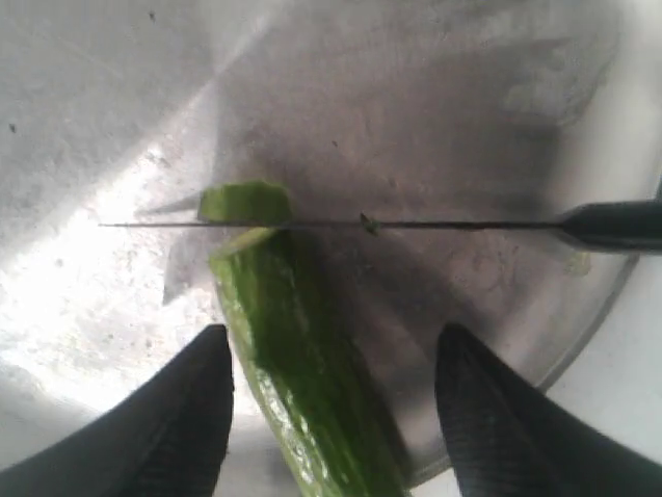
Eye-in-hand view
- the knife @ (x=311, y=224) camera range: 14.8 cm
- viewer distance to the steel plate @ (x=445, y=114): 14.5 cm
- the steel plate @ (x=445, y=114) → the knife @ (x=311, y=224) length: 4.9 cm
